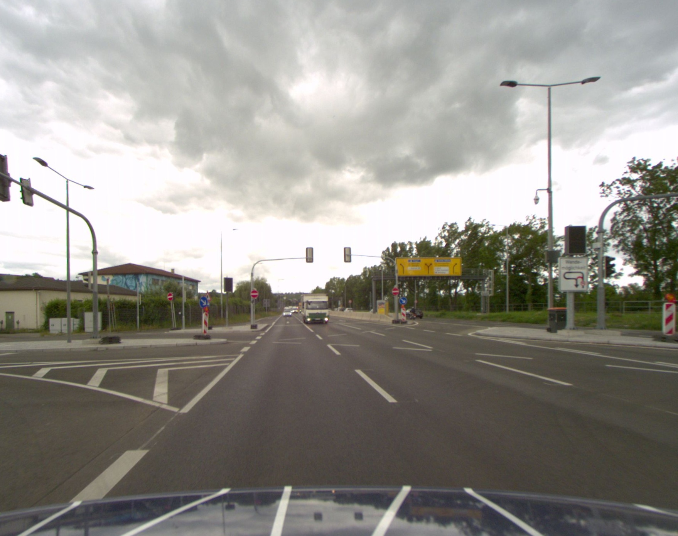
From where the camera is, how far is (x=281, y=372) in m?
8.67

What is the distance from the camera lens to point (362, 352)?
41.1 feet

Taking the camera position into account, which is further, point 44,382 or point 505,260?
point 505,260

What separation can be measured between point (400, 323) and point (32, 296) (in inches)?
1705

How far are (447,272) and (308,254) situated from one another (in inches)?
1065

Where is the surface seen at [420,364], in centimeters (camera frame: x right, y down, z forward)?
(217, 269, 991)

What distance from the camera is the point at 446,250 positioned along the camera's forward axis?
67.4 m

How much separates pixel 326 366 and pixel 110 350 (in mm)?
10398

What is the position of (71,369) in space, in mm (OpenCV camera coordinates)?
(-8147, 3017, 9303)

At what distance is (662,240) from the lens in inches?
1424

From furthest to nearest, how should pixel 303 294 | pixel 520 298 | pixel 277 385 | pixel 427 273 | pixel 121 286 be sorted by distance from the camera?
pixel 121 286
pixel 520 298
pixel 427 273
pixel 303 294
pixel 277 385

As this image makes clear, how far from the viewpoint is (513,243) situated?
2045 inches

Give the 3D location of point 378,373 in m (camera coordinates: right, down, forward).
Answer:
(0.89, 2.60, 8.56)

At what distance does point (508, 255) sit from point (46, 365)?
205 ft

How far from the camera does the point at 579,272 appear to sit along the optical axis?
599 inches

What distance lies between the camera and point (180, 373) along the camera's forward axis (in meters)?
8.67

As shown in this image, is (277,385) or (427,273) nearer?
(277,385)

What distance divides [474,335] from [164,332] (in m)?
22.0

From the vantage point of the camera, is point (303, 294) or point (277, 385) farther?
point (303, 294)

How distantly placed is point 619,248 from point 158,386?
4555 cm

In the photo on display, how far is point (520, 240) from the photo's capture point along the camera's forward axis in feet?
172

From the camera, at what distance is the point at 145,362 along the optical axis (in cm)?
1066

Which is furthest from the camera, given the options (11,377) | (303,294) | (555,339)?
(303,294)
